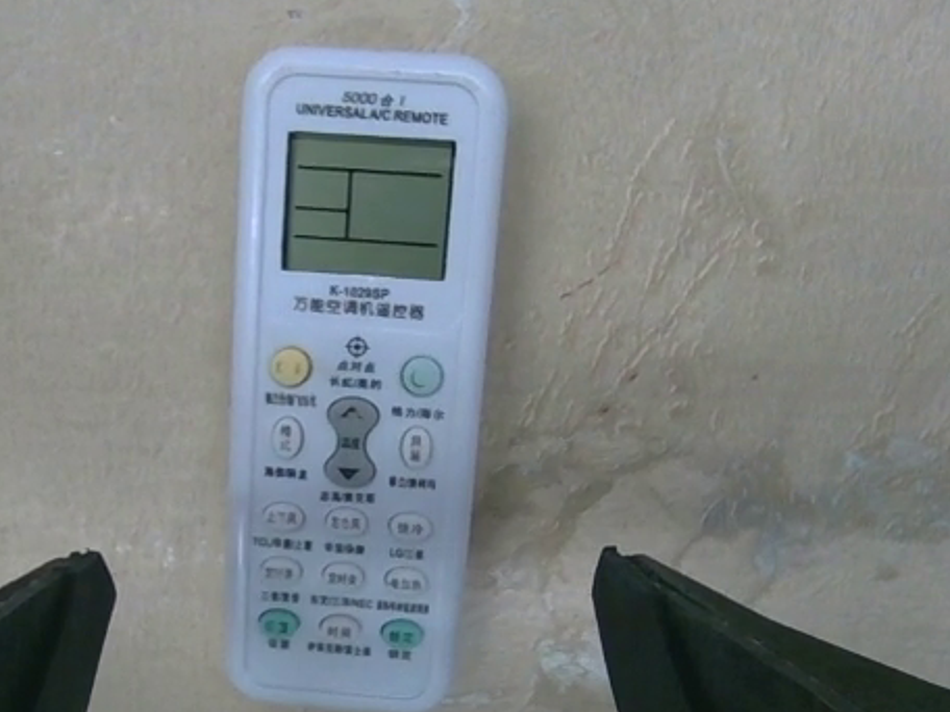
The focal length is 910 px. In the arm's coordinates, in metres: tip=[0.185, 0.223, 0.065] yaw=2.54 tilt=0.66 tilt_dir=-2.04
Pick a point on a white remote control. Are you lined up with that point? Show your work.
White remote control: at (373, 125)
Going straight down, the gripper lands at: (368, 519)
Offset right in the image ≈ 0.001 m
Offset up in the image ≈ 0.075 m
Image right, in the arm's axes = (cos(yaw), sin(yaw)) = (cos(2.54), sin(2.54)) = (-0.824, 0.566)
Image up, in the arm's axes = (-sin(yaw), cos(yaw)) = (-0.566, -0.824)
Move = offset right · image right + offset up · image up = 0.001 · (-0.824, 0.566) + 0.075 · (-0.566, -0.824) = (-0.043, -0.061) m
New position = tip + move = (0.185, 0.223) + (-0.043, -0.061) = (0.142, 0.162) m
Length of the move = √((-0.043)² + (-0.061)²) = 0.075 m
Lined up (within 0.02 m)? 0.075 ≥ 0.02, so no
